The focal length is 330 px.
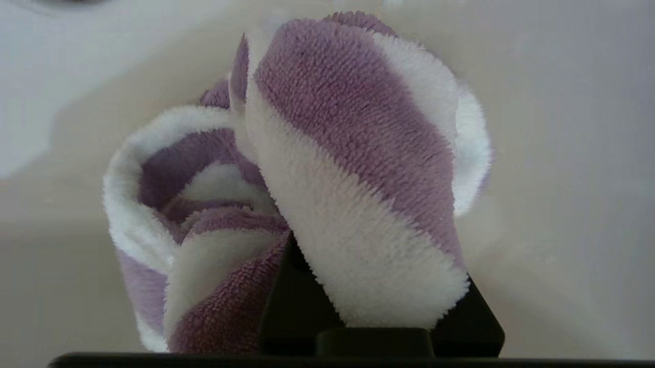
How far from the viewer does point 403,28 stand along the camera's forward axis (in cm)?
18.3

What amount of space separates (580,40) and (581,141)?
0.051 metres

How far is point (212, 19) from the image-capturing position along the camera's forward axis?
0.596 ft

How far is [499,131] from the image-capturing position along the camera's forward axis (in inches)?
7.46

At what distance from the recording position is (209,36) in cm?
18.5

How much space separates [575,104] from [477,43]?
6.0 cm

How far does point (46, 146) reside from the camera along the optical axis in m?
0.195

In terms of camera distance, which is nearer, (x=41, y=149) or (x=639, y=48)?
(x=639, y=48)

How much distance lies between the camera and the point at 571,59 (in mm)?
166

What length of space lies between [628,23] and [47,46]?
0.950 ft

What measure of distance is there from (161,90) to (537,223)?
233 mm

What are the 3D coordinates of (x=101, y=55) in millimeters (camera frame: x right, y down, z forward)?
(-126, -74, 184)

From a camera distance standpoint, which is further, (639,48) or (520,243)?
(520,243)

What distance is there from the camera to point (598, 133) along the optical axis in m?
0.169

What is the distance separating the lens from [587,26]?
6.25 inches

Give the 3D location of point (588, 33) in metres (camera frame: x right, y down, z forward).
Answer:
(0.126, -0.075, 0.159)

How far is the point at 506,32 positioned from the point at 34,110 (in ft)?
0.879

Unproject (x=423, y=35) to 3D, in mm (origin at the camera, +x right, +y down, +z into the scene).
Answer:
(53, -85, 184)

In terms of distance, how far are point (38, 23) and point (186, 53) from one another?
75mm

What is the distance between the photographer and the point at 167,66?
0.189 metres
